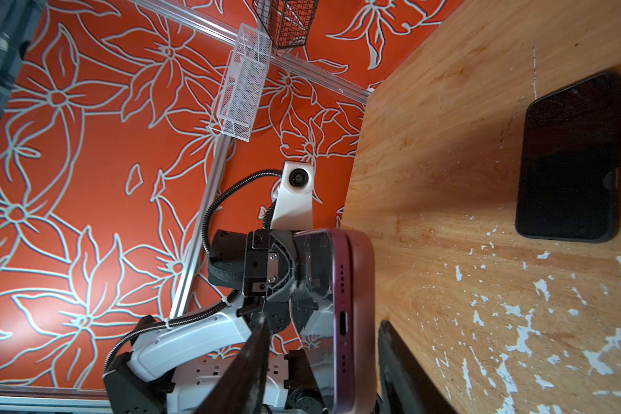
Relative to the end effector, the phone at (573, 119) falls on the right.
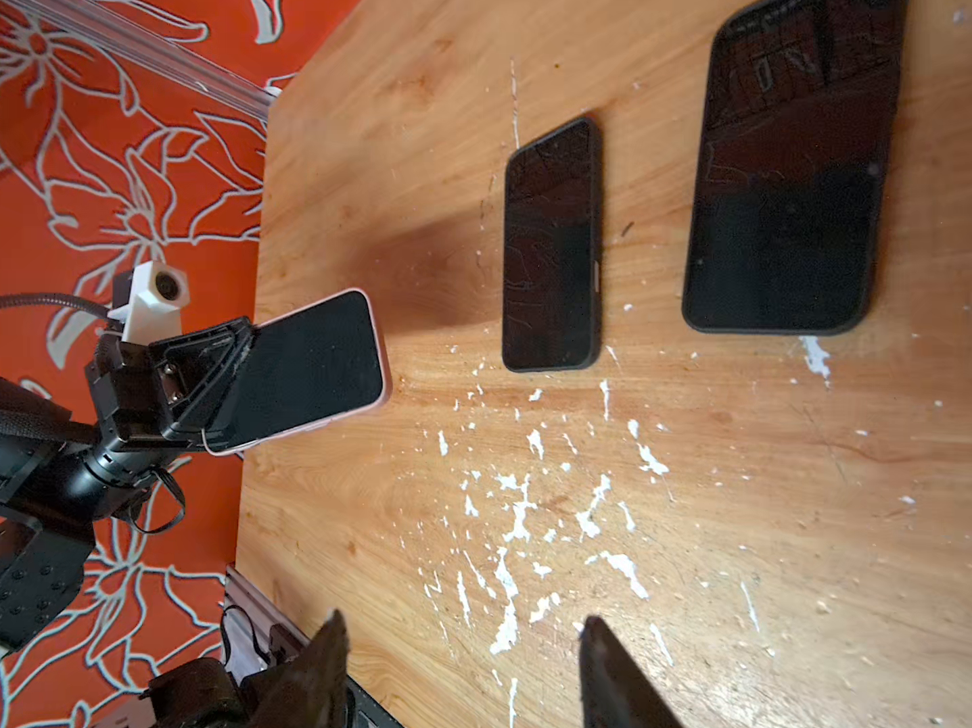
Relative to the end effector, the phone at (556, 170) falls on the right.
